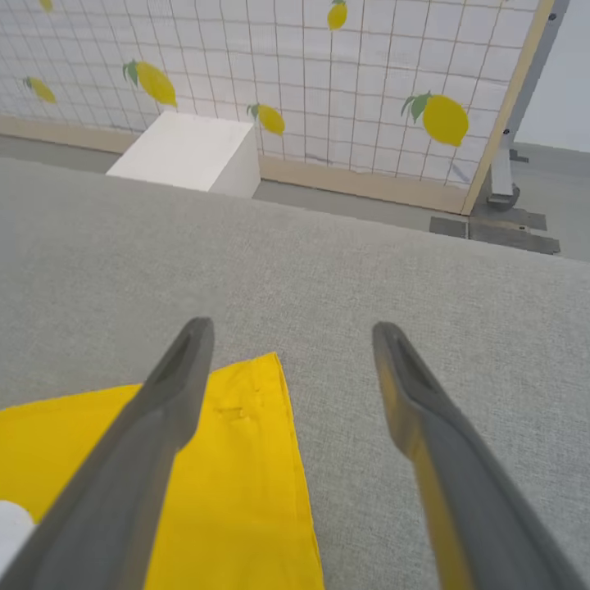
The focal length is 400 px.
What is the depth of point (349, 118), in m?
0.764
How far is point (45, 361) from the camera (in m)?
0.273
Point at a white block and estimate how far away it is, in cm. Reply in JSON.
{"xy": [192, 152], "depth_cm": 79.2}
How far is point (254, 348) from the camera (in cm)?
27.2
